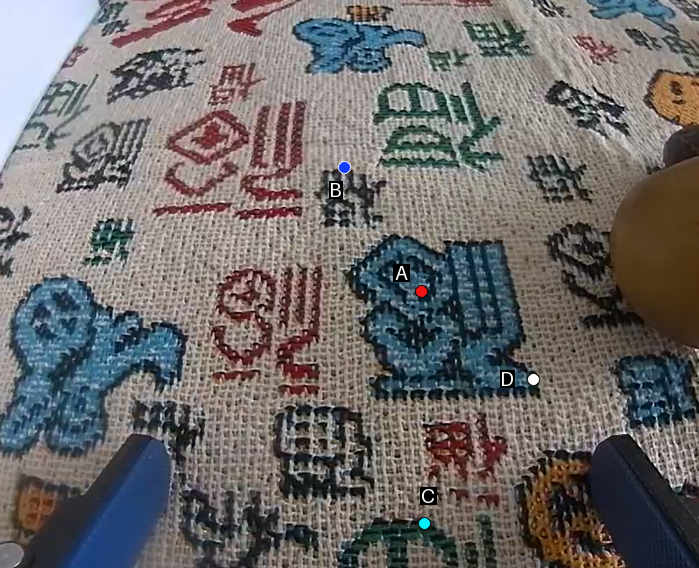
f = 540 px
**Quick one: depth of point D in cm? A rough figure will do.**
Roughly 12 centimeters.

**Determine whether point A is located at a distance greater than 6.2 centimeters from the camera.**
Yes.

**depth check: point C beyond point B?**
No.

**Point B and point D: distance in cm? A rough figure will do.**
Roughly 9 centimeters.

